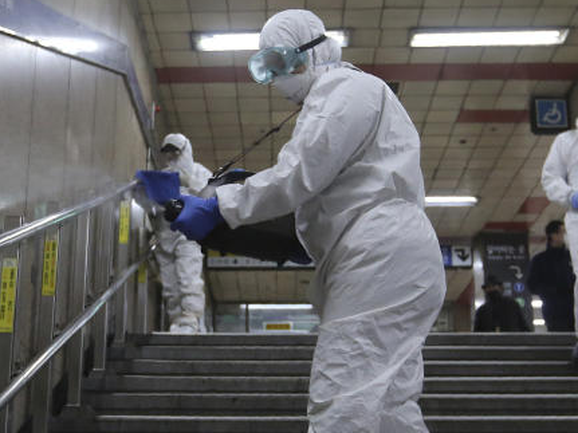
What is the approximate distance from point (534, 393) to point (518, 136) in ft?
27.0

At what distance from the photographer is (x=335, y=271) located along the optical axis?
2250 mm

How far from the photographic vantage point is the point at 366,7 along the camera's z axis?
8408 millimetres

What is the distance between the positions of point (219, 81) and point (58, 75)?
5300 millimetres

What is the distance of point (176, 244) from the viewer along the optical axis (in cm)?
694

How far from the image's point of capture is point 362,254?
7.18 feet

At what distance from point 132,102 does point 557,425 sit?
17.3 feet

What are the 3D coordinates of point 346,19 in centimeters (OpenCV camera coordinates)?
(60, -200, 867)

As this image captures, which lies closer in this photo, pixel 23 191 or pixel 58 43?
pixel 23 191

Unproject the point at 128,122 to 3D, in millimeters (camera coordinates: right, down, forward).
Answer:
(-1400, -816, 7574)

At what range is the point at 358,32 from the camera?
8945mm

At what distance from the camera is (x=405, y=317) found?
2.16 metres

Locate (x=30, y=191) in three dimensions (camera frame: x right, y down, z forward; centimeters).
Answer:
(-123, -12, 414)

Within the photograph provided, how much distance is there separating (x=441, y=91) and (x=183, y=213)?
8483 mm

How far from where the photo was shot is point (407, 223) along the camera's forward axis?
2.23 meters

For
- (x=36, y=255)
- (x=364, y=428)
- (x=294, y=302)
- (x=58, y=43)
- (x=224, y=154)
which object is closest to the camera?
(x=364, y=428)

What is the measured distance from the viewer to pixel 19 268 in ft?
11.1

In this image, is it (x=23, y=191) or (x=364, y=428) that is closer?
(x=364, y=428)

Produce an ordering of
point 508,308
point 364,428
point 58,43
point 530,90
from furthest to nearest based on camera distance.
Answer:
point 530,90
point 508,308
point 58,43
point 364,428

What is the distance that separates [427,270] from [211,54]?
300 inches

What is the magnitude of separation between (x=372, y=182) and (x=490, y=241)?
613 inches

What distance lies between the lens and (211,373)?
15.1 ft

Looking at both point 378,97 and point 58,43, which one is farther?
point 58,43
